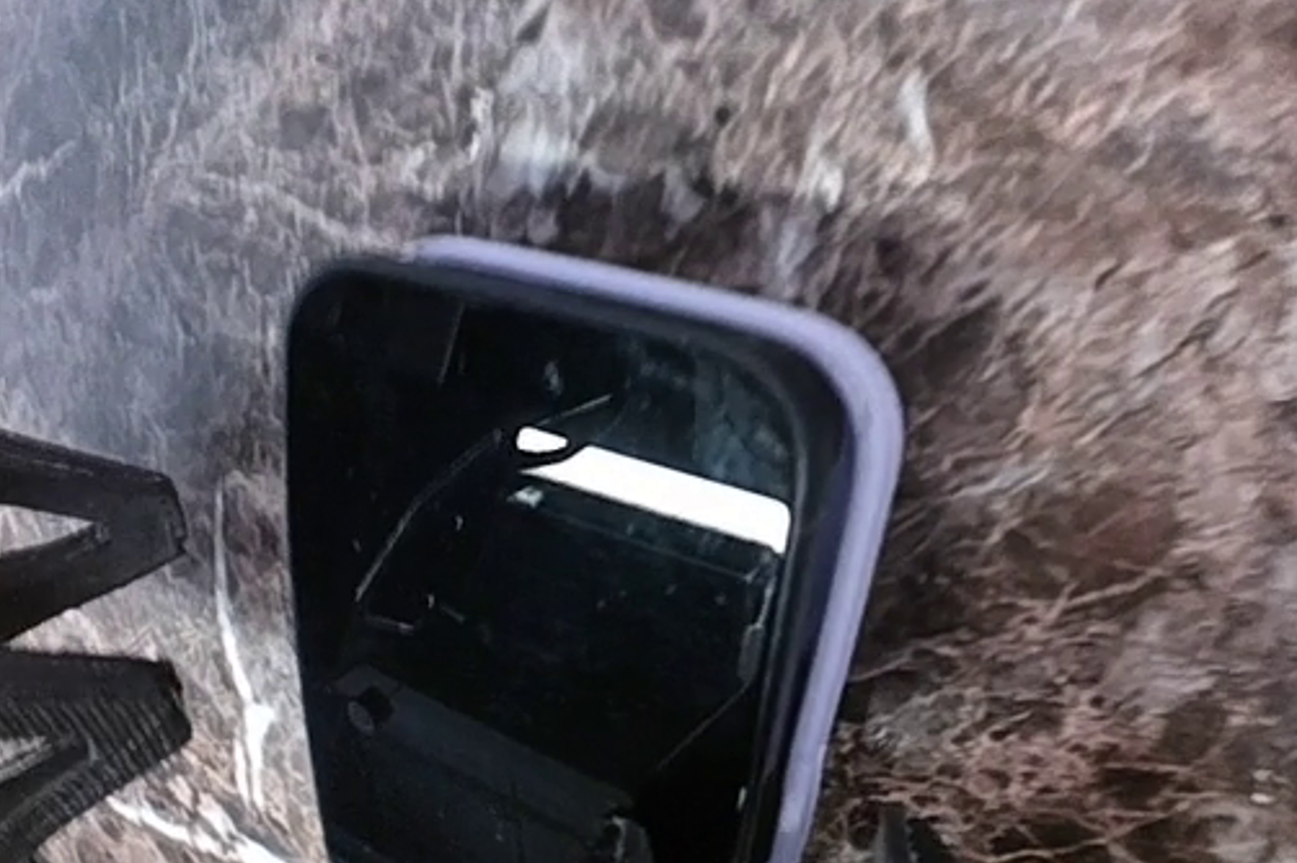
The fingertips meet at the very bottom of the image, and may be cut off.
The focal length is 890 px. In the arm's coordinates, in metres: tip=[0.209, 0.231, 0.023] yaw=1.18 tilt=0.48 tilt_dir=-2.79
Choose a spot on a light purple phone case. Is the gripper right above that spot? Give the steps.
Light purple phone case: pixel (866, 437)
Where the gripper would land: (765, 858)
Error right in the picture ≈ 0.011 m
Error up in the picture ≈ 0.050 m
Picture right, in the arm's axes = (cos(yaw), sin(yaw)) = (cos(1.18), sin(1.18)) = (0.381, 0.925)
Picture up, in the arm's axes = (-sin(yaw), cos(yaw)) = (-0.925, 0.381)
Move = error right × picture right + error up × picture up = 0.011 × (0.381, 0.925) + 0.050 × (-0.925, 0.381) = (-0.042, 0.029) m
Goal = tip + move = (0.209, 0.231) + (-0.042, 0.029) = (0.167, 0.260) m
Distance to move = √((-0.042)² + 0.029²) = 0.051 m
Lined up (within 0.02 m)? 0.051 ≥ 0.02, so no
